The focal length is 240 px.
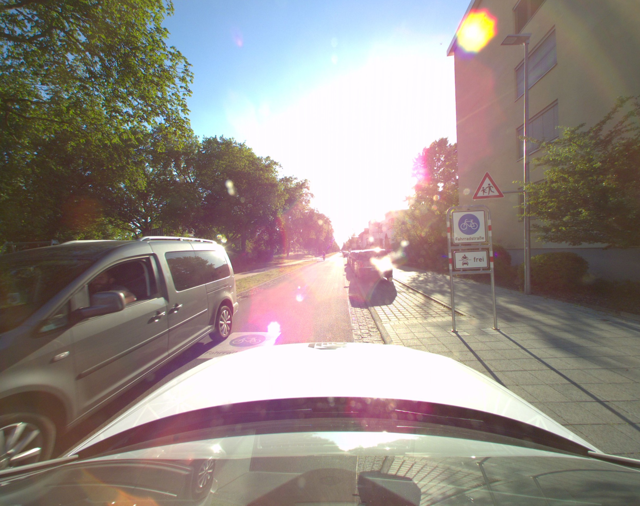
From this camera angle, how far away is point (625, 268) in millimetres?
6907

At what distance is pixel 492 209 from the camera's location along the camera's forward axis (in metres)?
13.2

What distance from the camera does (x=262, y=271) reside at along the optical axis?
1953 centimetres

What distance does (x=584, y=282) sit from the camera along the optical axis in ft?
20.6

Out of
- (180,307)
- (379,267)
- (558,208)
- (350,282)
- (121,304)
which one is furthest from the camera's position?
(350,282)

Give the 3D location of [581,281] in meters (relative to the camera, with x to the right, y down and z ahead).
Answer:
(6.83, 0.79, 6.37)

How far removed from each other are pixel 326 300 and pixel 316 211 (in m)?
36.0

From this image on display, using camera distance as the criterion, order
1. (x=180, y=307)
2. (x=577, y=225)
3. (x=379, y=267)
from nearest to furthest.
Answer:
(x=180, y=307) < (x=577, y=225) < (x=379, y=267)

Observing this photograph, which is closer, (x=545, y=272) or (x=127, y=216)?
(x=545, y=272)

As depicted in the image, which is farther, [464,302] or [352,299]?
[352,299]

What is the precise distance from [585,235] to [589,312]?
1808mm

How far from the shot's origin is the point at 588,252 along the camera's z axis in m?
7.98

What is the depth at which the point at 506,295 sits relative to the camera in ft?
22.1

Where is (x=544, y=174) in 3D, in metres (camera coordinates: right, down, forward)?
(5.87, -2.02, 6.38)

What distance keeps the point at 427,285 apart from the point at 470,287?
1.49 meters

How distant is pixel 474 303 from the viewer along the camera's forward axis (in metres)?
6.17

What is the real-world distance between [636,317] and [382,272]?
7590 mm

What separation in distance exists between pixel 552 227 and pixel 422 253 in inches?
672

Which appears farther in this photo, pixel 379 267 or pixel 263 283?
pixel 263 283

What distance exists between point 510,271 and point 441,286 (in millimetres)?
3365

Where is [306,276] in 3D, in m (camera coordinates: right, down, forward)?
(-1.18, 1.63, 15.67)

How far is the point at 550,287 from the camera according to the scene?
22.0 feet

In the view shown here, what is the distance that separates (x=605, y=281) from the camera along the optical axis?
6.13m
